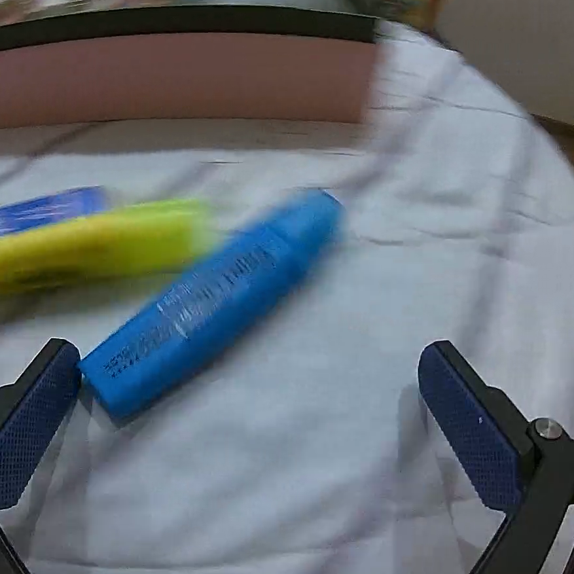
**How wide does the hand have to open to take the blue marker at <216, 298>, in centimetres? Tell me briefly.**
Close to 2.5 centimetres.

**Depth to the yellow marker at <72, 253>, please. In centimetres, please. Tell me briefly.**
12.1 centimetres or so.

**How far off is the blue marker at <216, 298> from whoever took this picture, in centimetres? Tell me briefly.**
Looks like 11.3 centimetres.

